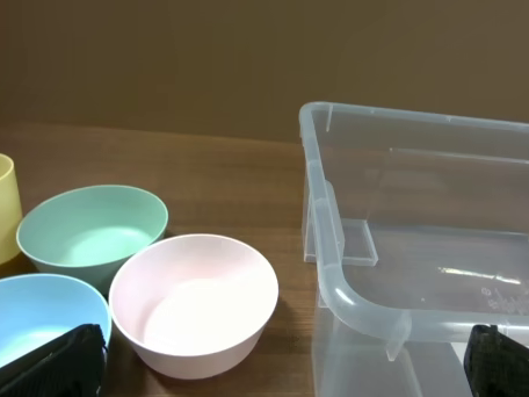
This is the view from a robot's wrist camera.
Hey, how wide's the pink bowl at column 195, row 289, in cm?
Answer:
approx. 11.5 centimeters
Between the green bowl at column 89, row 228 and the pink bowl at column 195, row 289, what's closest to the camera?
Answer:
the pink bowl
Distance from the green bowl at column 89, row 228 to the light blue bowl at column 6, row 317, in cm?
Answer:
approx. 12.4 centimeters
